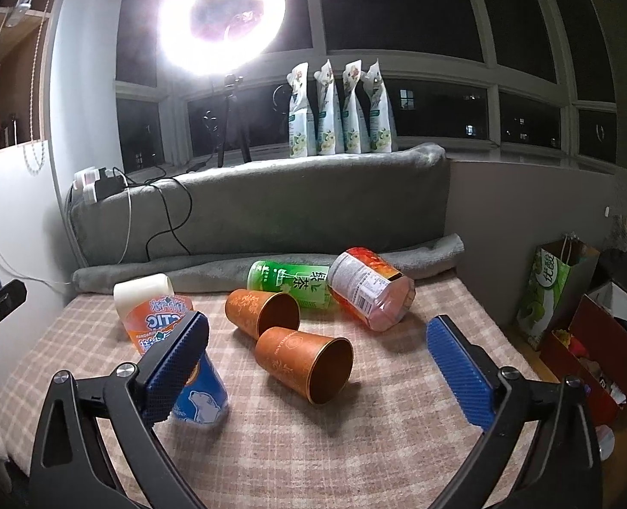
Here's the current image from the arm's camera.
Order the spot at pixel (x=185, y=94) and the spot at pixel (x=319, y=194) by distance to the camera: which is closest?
The spot at pixel (x=319, y=194) is in front.
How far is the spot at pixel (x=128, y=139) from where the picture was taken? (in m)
The spot at pixel (x=128, y=139) sits about 0.79 m away.
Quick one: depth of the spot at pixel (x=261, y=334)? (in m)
The spot at pixel (x=261, y=334) sits about 0.30 m away.
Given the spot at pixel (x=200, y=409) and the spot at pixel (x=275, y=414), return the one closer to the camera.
That's the spot at pixel (x=200, y=409).
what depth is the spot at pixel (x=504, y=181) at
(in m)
Roughly 0.41 m.
